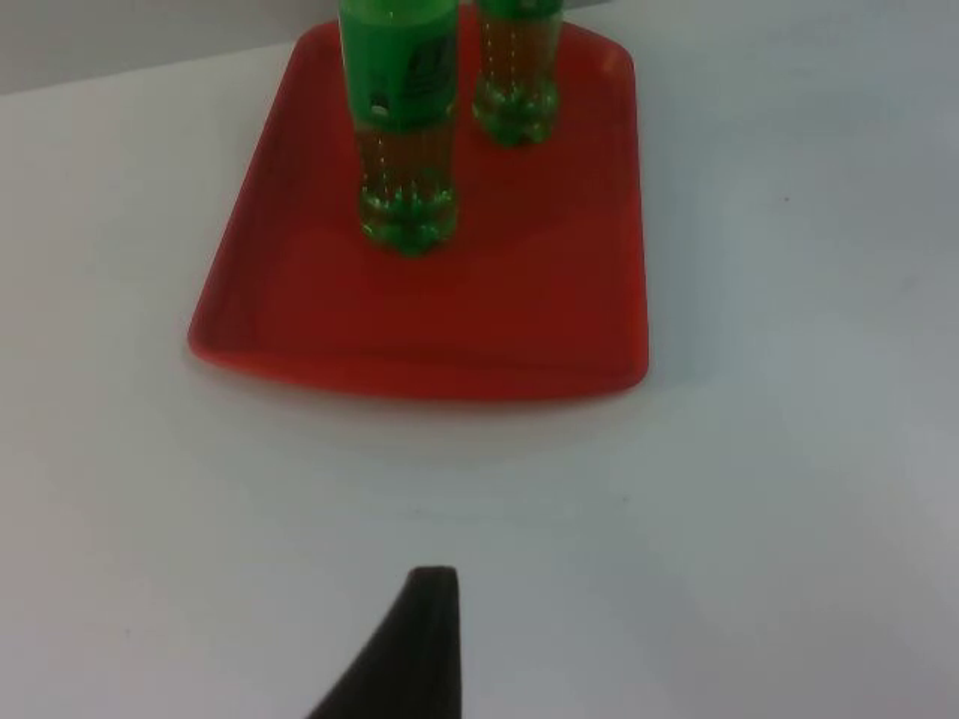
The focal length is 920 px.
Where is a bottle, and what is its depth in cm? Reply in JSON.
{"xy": [397, 41], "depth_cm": 45.1}
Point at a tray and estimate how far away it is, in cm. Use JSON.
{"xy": [528, 310], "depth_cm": 54.1}
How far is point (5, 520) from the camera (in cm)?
44.3
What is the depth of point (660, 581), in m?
0.433
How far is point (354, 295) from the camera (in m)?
0.543
